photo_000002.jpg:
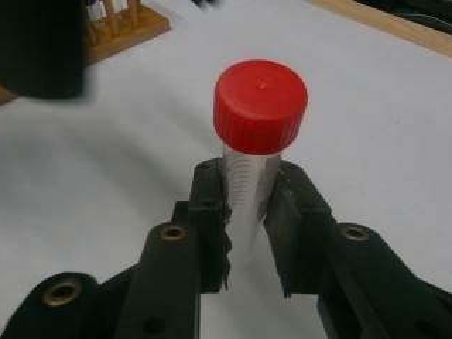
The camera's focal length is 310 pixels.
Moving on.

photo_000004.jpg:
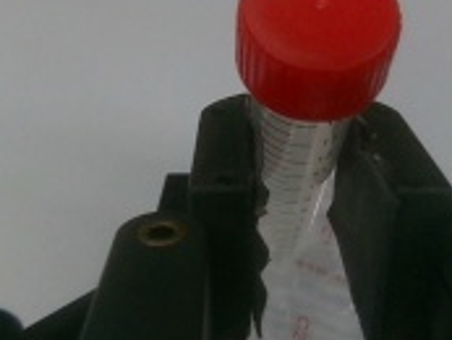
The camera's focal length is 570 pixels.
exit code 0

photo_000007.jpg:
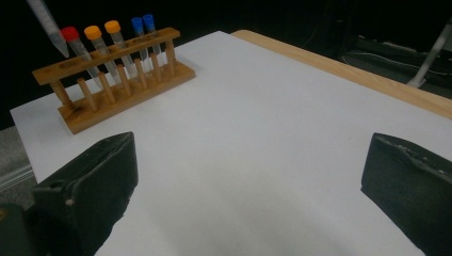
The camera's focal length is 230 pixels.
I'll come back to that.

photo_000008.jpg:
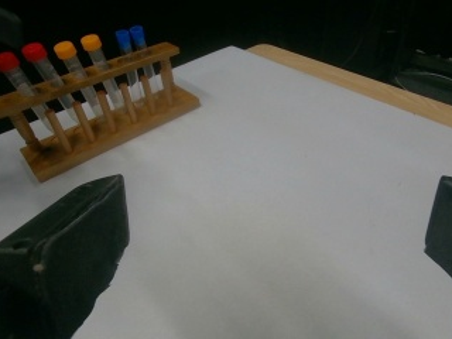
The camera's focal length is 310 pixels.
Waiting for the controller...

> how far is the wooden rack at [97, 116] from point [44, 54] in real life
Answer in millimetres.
Roughly 107 mm
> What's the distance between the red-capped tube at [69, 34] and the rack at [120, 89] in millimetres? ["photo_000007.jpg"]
Roughly 120 mm
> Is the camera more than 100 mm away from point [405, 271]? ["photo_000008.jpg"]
Yes
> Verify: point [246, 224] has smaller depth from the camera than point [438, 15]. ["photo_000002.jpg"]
Yes
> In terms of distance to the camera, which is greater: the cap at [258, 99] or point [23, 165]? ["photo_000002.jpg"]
Point [23, 165]
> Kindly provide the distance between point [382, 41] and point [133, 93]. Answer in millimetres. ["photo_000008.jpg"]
Roughly 1431 mm
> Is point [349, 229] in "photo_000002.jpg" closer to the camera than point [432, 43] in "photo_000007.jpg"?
Yes
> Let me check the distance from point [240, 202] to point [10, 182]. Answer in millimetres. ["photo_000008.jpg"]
Roughly 283 mm
